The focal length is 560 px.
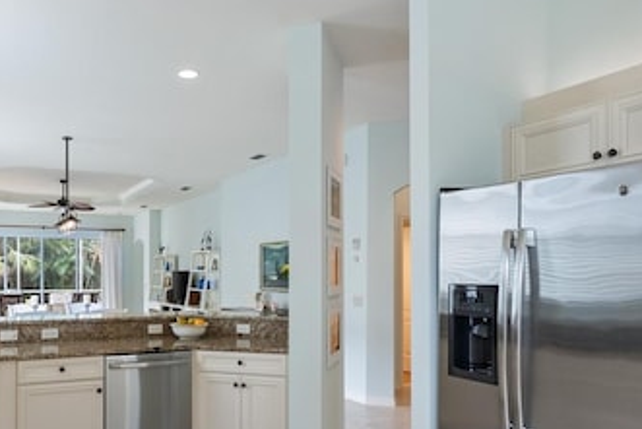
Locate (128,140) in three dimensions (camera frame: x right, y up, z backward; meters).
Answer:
(-2.17, 0.82, -6.12)

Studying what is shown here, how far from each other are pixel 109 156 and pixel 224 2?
4279 millimetres

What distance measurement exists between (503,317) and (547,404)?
0.35 metres

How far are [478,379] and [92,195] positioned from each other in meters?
9.10

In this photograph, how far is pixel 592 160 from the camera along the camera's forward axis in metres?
2.61

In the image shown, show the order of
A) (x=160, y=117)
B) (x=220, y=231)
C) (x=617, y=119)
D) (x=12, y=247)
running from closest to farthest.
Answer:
(x=617, y=119) < (x=160, y=117) < (x=220, y=231) < (x=12, y=247)

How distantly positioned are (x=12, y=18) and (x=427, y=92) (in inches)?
93.7

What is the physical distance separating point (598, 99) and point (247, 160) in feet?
16.8

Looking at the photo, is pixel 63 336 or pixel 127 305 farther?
pixel 127 305

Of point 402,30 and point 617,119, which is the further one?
point 402,30

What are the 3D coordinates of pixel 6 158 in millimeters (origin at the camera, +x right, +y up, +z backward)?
(-4036, 724, -6768)

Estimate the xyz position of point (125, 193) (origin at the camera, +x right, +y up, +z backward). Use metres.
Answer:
(-3.58, 0.38, -9.80)

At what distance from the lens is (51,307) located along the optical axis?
344 inches

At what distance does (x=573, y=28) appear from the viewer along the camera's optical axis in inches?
122

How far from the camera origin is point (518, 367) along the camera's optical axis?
2165mm

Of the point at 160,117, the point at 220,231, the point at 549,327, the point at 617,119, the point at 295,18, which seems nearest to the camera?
the point at 549,327

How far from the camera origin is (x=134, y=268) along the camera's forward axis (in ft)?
40.1

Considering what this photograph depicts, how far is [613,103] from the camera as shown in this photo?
2553 millimetres

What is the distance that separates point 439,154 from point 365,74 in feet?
6.74

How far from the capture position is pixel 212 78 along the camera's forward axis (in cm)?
433

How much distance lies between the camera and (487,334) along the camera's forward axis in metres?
2.34

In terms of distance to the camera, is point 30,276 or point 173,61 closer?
point 173,61

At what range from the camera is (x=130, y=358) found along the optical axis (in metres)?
3.50
